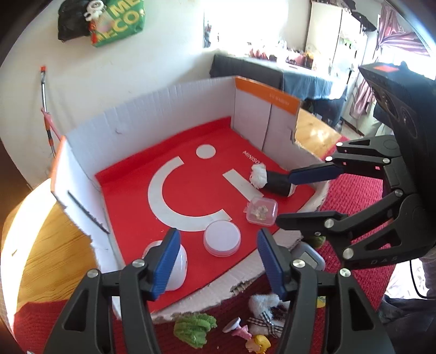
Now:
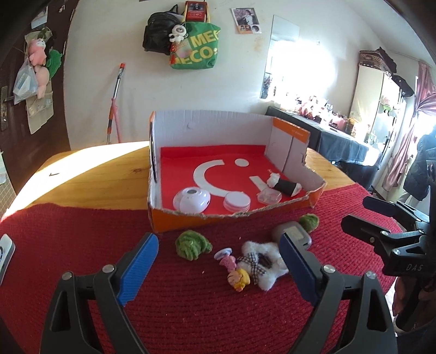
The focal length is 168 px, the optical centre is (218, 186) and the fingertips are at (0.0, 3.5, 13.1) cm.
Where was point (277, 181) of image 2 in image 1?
[265, 180]
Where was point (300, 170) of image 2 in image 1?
[289, 150]
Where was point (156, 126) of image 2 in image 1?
[75, 151]
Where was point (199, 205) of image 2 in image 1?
[178, 275]
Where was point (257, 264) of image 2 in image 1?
[273, 323]
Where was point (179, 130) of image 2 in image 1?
[107, 141]
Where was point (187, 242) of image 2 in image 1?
[187, 337]
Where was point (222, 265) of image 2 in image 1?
[235, 336]
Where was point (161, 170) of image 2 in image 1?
[107, 207]
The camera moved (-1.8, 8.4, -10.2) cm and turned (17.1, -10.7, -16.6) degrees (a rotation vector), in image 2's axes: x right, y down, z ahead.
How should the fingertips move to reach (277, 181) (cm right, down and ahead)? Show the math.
Match in image 1: (265, 180)
Lens distortion: small
Corrected for the turn = (265, 180) rotated by (-17.1, 10.7, 16.6) degrees = (296, 253)
Shift in y = 253 - 181 = 72 px
Pixels from centre = 253 - 186 = 67 px
Depth = (focal length * move down - pixels from centre * move ahead) / shift = (168 * 8.4 - 67 * (-10.2)) / 72 = (1411.2 - (-683.4)) / 72 = 2094.6 / 72 = 29.1 cm
Right of the camera ~ 10.7 cm
Down from the camera ~ -1.0 cm
From the fingertips = (right, down, depth) - fingertips = (10.7, -1.0, 29.1) - (0.0, 3.5, 13.1) = (10.7, -4.5, 16.0) cm
Between the fingers? no
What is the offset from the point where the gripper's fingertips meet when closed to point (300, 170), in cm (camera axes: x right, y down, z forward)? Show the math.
Match in image 1: (289, 150)
Lens distortion: small
Corrected for the turn = (289, 150) rotated by (-17.1, 10.7, 16.6) degrees = (330, 228)
Shift in y = 228 - 170 = 58 px
Pixels from centre = 228 - 186 = 42 px
Depth = (focal length * move down - pixels from centre * move ahead) / shift = (168 * 8.4 - 42 * (-10.2)) / 58 = (1411.2 - (-428.4)) / 58 = 1839.6 / 58 = 31.7 cm
Right of the camera ~ 17.0 cm
Down from the camera ~ -3.3 cm
From the fingertips = (right, down, depth) - fingertips = (17.0, -3.3, 31.7) - (0.0, 3.5, 13.1) = (17.0, -6.8, 18.6) cm
Between the fingers? no
